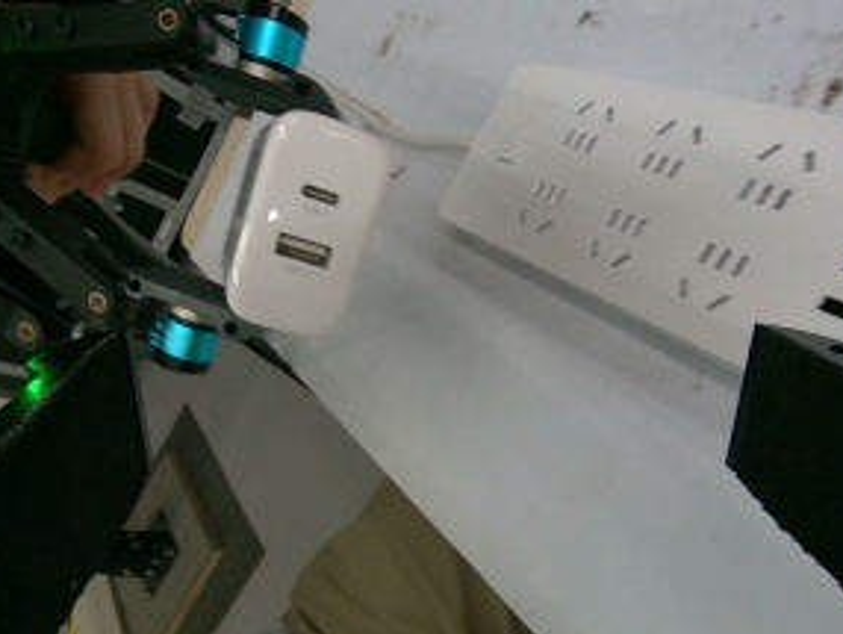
When the white two-port charger block @ (316, 178) is moved to the power strip @ (726, 213), does it go right or left in the photo? right
quick depth q: does the white two-port charger block @ (316, 178) need to go farther from the cam or closer to the cam to get to the power strip @ (726, 213)? farther
Is the white two-port charger block @ (316, 178) wider than 1.8cm across? Yes.
